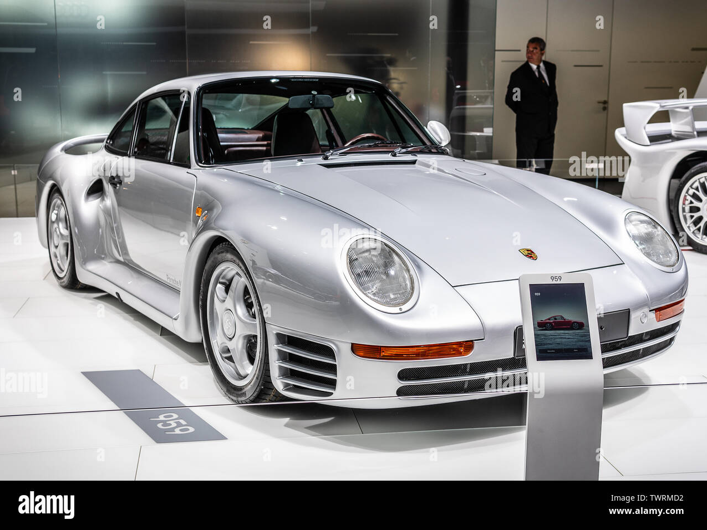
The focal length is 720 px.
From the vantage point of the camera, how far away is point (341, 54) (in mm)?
8851

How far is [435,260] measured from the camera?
2313 mm

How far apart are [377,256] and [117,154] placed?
218cm

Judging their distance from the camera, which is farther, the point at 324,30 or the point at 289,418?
the point at 324,30

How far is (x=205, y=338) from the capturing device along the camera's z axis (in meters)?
2.81

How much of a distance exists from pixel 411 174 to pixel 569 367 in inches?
63.3

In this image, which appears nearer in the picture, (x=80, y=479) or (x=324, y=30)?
(x=80, y=479)

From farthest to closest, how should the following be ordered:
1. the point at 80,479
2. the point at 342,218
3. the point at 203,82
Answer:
the point at 203,82, the point at 342,218, the point at 80,479

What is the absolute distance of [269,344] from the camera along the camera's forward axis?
2.35 metres

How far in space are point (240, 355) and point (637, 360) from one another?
140 centimetres

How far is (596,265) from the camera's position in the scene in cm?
247

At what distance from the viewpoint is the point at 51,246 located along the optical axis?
4614mm

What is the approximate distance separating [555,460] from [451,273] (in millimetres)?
868

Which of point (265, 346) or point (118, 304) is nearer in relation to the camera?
point (265, 346)

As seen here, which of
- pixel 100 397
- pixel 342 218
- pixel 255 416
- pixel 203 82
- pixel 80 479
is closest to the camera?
pixel 80 479

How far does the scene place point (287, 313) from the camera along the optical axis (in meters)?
2.27

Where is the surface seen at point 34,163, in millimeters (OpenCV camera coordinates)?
(-3723, -1188, 8401)

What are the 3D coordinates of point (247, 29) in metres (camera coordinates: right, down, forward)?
(-1.28, -2.82, 8.64)

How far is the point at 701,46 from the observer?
35.2 ft

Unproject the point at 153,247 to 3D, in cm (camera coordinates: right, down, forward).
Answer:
(-92, -8, 332)

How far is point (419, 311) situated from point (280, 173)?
1.02 metres

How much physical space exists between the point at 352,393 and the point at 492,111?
7.70 metres

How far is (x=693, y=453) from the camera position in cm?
168
